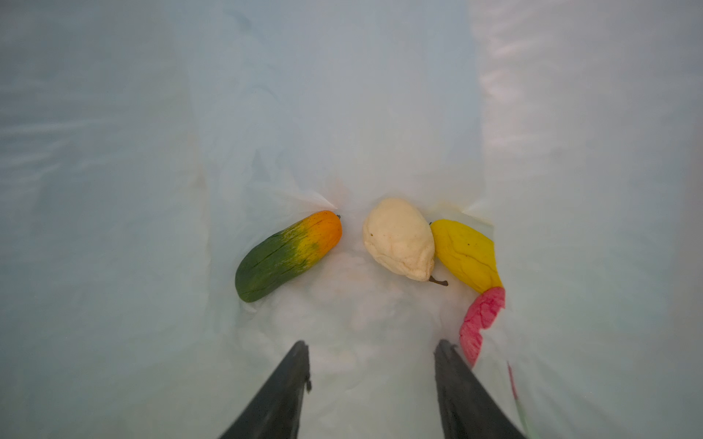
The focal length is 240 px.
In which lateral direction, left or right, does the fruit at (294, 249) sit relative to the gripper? Hmm, left.
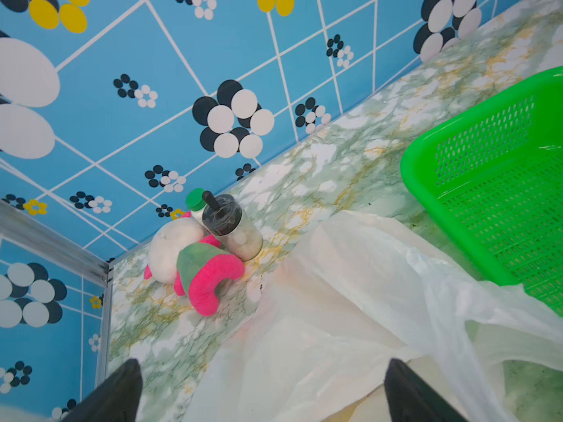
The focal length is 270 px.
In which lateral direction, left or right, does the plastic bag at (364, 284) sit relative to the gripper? Hmm, right.
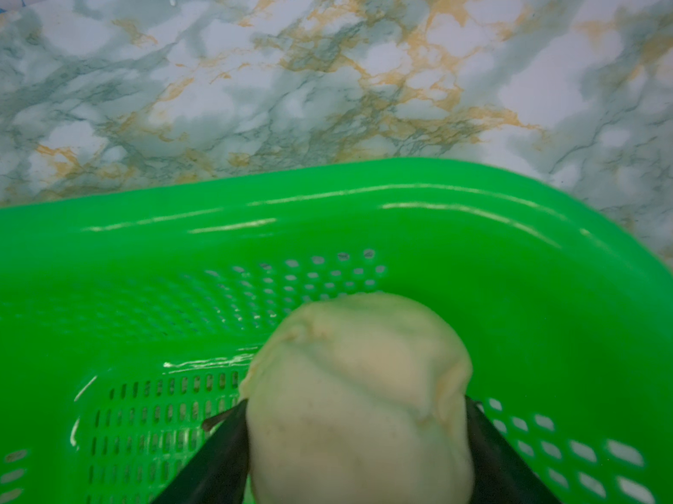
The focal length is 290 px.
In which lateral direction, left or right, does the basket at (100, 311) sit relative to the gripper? Hmm, left.
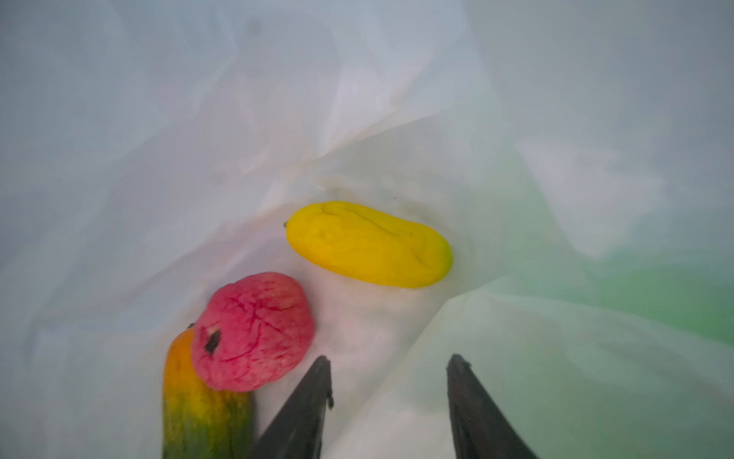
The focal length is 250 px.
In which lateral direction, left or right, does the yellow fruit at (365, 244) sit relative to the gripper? Hmm, left.
